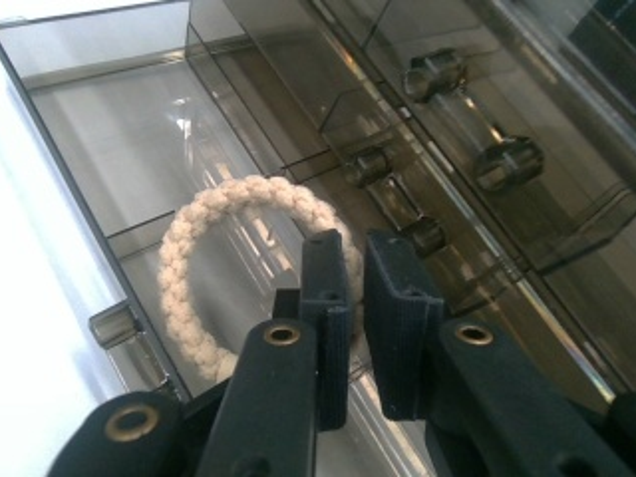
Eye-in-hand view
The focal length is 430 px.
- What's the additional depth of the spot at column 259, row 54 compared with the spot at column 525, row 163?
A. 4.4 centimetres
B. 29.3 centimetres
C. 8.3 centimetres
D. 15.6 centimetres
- C. 8.3 centimetres
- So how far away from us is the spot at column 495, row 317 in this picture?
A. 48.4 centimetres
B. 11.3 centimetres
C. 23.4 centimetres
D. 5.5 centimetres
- B. 11.3 centimetres
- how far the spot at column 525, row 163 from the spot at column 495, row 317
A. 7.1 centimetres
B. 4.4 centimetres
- B. 4.4 centimetres
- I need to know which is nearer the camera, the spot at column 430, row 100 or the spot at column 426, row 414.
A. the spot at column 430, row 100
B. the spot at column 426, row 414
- B. the spot at column 426, row 414
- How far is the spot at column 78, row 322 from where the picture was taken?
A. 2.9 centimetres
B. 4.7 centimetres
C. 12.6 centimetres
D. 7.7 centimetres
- C. 12.6 centimetres
